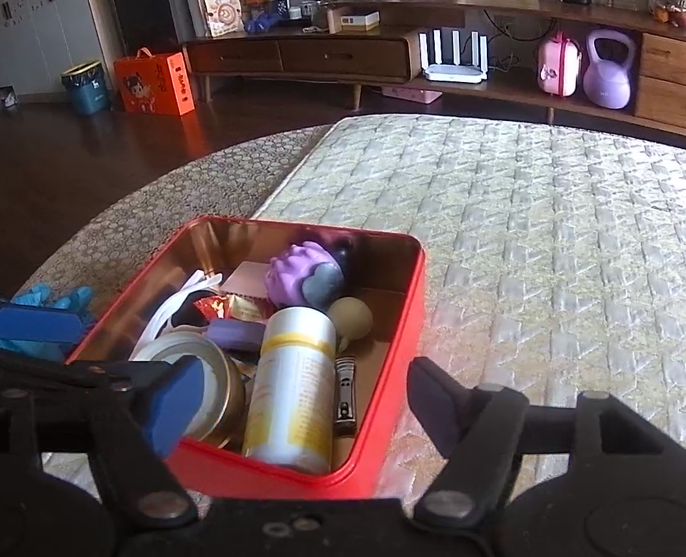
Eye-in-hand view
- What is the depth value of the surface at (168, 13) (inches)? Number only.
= 78.0
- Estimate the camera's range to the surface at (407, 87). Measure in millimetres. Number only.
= 1725
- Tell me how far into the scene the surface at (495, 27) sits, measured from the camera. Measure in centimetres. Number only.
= 168.8
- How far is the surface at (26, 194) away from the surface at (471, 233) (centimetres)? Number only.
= 208.0
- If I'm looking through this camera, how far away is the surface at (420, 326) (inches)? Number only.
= 12.8
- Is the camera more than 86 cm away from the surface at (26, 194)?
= Yep
